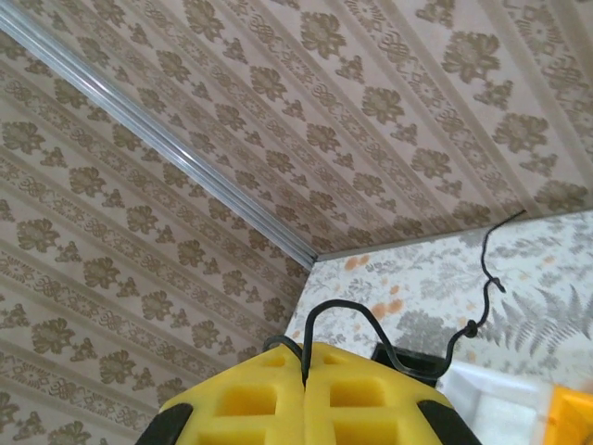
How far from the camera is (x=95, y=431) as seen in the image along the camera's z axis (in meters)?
0.69

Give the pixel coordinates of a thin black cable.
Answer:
[371, 324]

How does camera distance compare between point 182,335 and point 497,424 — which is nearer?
point 497,424

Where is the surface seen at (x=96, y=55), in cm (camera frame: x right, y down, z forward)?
(-41.0, -33.8, 72.5)

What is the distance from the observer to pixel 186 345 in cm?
82.0

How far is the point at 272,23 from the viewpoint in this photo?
1.681 ft

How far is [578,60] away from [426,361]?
0.40 meters

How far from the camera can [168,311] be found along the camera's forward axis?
80.9 cm

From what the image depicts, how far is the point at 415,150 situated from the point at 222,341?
0.62 meters

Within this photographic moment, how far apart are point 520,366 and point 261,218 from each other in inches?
26.38

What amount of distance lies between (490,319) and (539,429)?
0.20 m

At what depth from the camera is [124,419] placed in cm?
72.1

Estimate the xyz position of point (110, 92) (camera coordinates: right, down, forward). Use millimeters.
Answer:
(-414, -285, 787)

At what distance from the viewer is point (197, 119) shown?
0.77m

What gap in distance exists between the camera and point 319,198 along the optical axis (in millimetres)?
824

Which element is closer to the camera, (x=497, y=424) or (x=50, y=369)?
(x=497, y=424)

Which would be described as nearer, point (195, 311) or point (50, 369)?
point (50, 369)

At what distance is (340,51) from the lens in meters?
0.51
